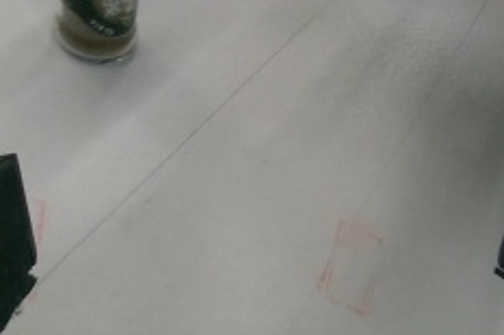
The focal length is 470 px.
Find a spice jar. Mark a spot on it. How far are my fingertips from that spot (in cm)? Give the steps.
Where the fingertips would meet: at (258, 196), depth ≈ 10.8 cm
Spice jar: at (102, 5), depth ≈ 20.7 cm
Forward = object depth − fingertip depth = 20.7 − 10.8 = 9.9 cm
Right of the fingertips ≈ -6.5 cm
Down from the fingertips ≈ -8.9 cm
Distance = √(forward² + right² + down²) = √(9.9² + (-6.5)² + (-8.9)²) = 14.8 cm
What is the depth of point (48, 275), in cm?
18.4
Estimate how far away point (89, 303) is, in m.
0.183
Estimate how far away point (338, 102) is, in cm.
27.8
